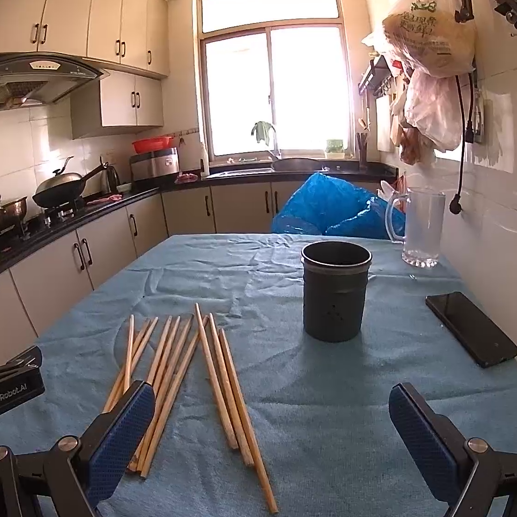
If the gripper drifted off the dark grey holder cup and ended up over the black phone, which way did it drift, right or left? Right
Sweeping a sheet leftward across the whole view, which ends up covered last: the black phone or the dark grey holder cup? The dark grey holder cup
